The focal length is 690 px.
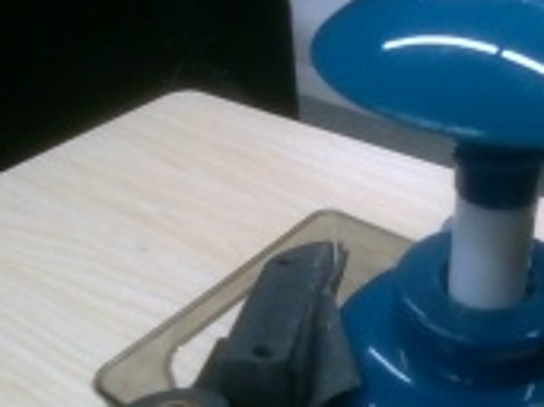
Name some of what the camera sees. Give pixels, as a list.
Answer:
- clear box (205, 329)

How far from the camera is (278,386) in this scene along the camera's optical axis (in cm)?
7.1

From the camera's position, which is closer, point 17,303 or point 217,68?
point 17,303

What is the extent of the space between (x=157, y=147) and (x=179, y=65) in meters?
0.980

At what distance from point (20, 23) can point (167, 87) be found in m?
0.373

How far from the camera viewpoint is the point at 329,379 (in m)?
0.077

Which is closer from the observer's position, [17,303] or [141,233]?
[17,303]

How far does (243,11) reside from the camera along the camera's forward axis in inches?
58.34

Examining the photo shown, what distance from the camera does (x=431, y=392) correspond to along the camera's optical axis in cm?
7.2

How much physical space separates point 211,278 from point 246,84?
1.146 meters

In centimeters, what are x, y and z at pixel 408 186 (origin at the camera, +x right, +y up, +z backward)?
(10.7, 1.4, -53.1)

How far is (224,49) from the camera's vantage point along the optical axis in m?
1.547

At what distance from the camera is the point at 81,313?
458 mm

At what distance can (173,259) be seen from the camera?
49.4 centimetres

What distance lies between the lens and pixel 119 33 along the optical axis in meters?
1.413

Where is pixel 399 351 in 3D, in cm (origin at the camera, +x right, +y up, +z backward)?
(1.4, -1.7, -7.6)

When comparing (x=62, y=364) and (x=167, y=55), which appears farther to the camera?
(x=167, y=55)

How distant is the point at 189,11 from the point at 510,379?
60.43 inches
